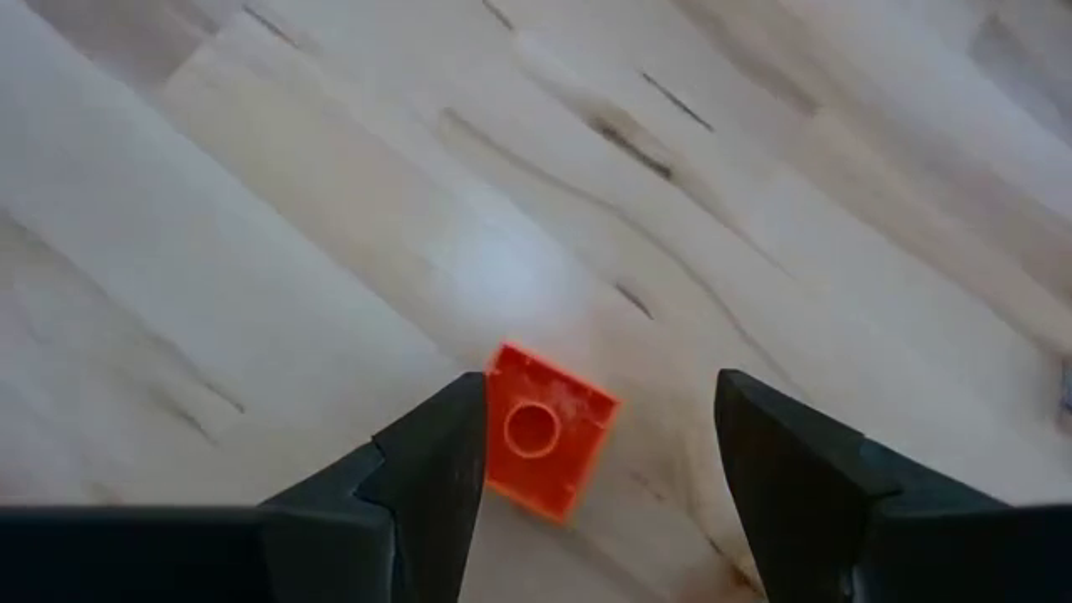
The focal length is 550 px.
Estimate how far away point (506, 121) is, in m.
0.157
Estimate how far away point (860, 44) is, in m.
0.170
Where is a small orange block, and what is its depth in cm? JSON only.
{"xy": [553, 412], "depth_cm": 12.6}
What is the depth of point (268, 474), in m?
0.139
